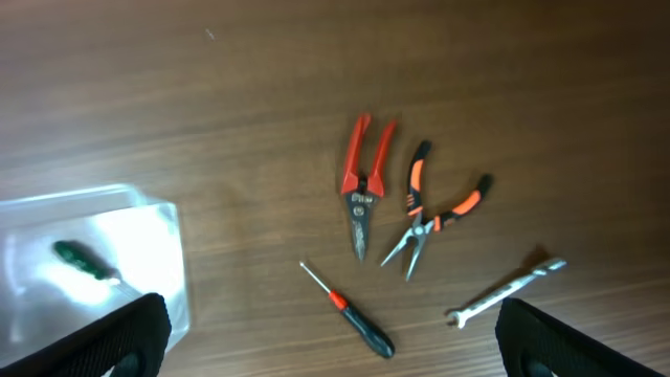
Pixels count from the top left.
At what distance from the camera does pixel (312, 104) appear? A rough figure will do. Around 431 mm
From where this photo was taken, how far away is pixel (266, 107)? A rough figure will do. Around 432 mm
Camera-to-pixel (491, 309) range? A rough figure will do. Around 401 mm
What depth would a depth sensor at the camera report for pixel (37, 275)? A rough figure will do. Around 413 mm
